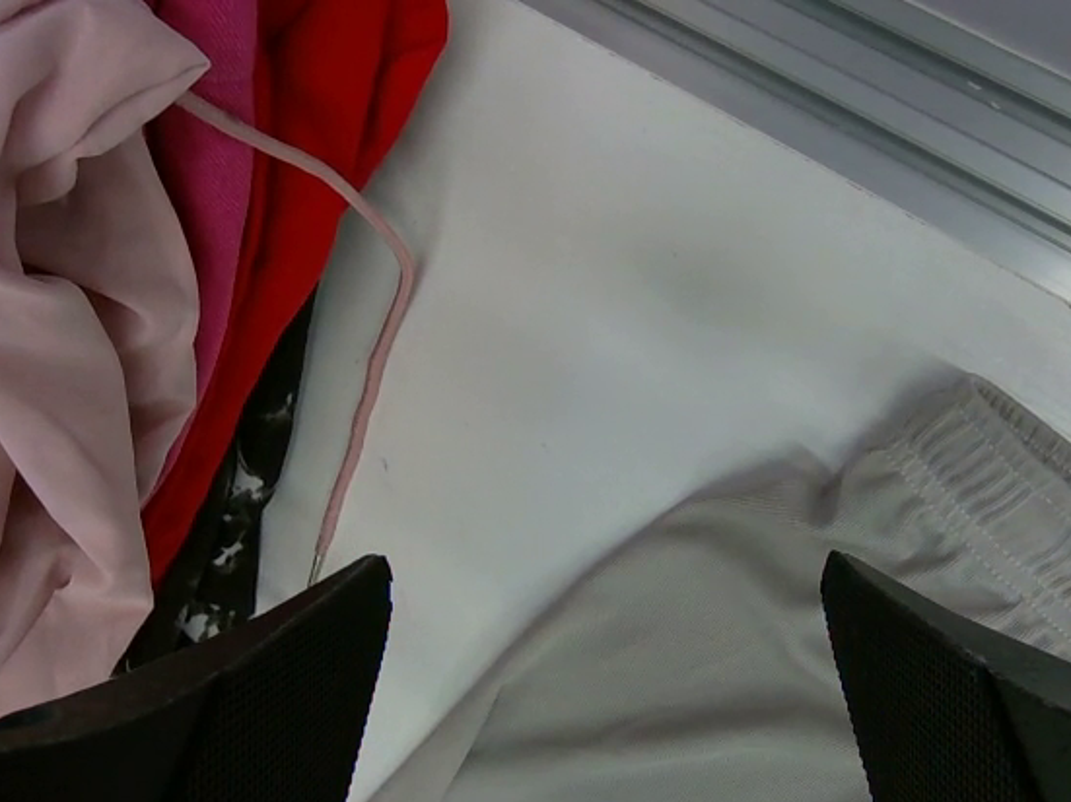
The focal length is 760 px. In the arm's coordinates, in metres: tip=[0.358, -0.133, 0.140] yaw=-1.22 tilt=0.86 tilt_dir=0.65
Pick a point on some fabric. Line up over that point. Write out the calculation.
Fabric: pixel (96, 286)
Where the gripper would land: (721, 509)
Offset right in the image ≈ -0.138 m
Offset up in the image ≈ 0.066 m
Image right, in the arm's axes = (cos(yaw), sin(yaw)) = (cos(-1.22), sin(-1.22)) = (0.344, -0.939)
Image up, in the arm's axes = (-sin(yaw), cos(yaw)) = (0.939, 0.344)
Move = offset right × image right + offset up × image up = -0.138 × (0.344, -0.939) + 0.066 × (0.939, 0.344) = (0.015, 0.152) m
New position = tip + move = (0.358, -0.133) + (0.015, 0.152) = (0.373, 0.019) m
Length of the move = √(0.015² + 0.152²) = 0.153 m
Lined up already (within 0.02 m)? 0.153 ≥ 0.02, so no
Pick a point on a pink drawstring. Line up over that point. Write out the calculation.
Pink drawstring: pixel (350, 457)
Where the gripper would land: (721, 509)
Offset right in the image ≈ -0.157 m
Offset up in the image ≈ 0.018 m
Image right, in the arm's axes = (cos(yaw), sin(yaw)) = (cos(-1.22), sin(-1.22)) = (0.344, -0.939)
Image up, in the arm's axes = (-sin(yaw), cos(yaw)) = (0.939, 0.344)
Move = offset right × image right + offset up × image up = -0.157 × (0.344, -0.939) + 0.018 × (0.939, 0.344) = (-0.037, 0.154) m
New position = tip + move = (0.358, -0.133) + (-0.037, 0.154) = (0.321, 0.021) m
Length of the move = √((-0.037)² + 0.154²) = 0.158 m
Lined up already (within 0.02 m)? 0.158 ≥ 0.02, so no
